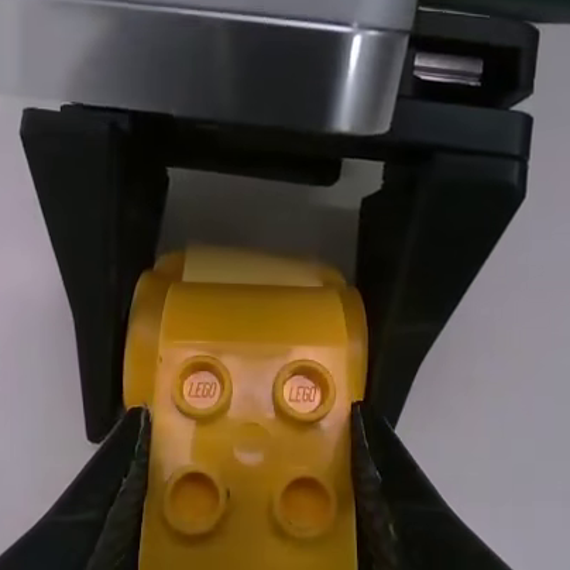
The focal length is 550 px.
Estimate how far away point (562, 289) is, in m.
0.17
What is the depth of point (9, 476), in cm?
13.8
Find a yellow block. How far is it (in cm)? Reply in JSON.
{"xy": [244, 354], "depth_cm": 9.1}
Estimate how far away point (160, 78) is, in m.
0.07
